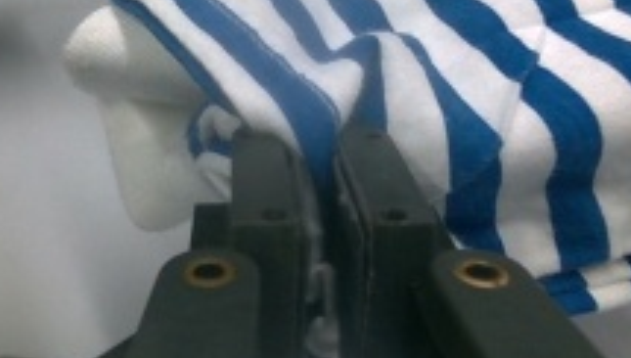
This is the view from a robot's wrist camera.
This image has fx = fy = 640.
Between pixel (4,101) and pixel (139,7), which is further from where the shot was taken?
pixel (4,101)
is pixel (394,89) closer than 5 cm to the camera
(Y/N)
N
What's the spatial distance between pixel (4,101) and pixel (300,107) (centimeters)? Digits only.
20.3
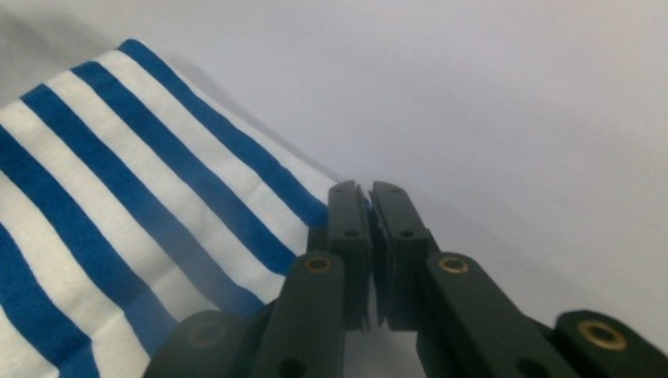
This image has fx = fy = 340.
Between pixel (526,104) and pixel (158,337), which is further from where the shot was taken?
pixel (526,104)
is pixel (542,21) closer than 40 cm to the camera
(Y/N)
Y
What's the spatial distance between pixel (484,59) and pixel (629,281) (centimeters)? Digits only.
10.4
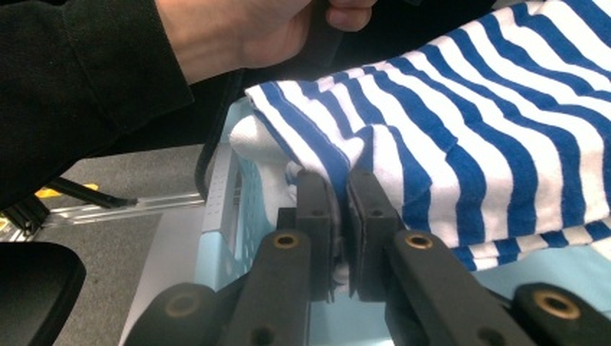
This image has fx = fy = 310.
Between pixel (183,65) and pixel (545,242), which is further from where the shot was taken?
pixel (183,65)
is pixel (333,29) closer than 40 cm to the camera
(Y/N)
Y
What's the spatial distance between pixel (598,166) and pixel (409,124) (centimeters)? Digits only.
7.2
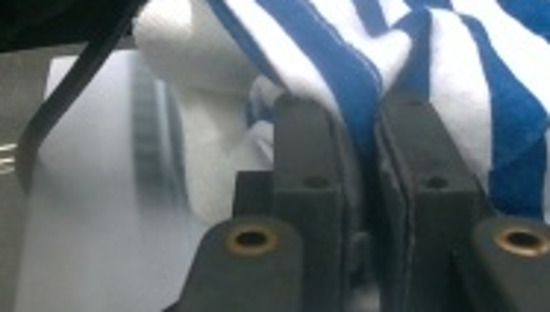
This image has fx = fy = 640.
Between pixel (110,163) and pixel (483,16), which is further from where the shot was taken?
pixel (110,163)
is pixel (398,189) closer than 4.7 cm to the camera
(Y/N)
N
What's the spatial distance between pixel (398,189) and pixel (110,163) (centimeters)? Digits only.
28.4
